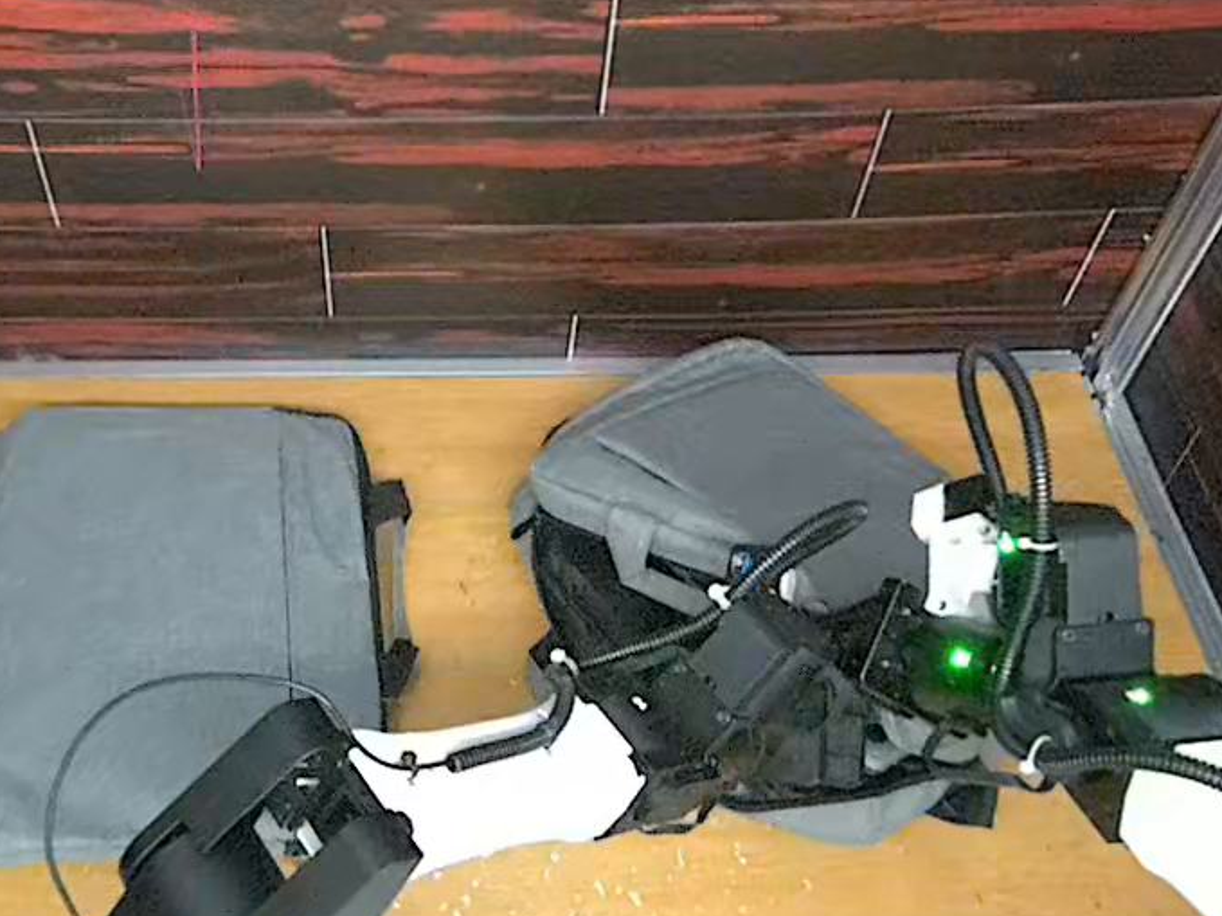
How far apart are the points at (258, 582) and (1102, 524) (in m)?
0.571
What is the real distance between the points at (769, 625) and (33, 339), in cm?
76.3
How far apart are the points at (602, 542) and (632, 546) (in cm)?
2.4
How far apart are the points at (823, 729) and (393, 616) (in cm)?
34.6
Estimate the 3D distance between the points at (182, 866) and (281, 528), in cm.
48.4
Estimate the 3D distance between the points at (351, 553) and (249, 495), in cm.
9.4
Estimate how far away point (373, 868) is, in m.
0.526
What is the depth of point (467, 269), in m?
1.160
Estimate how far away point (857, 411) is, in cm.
112.2
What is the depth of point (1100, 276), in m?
1.180
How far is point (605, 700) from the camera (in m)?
0.706
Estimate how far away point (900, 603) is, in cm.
74.1
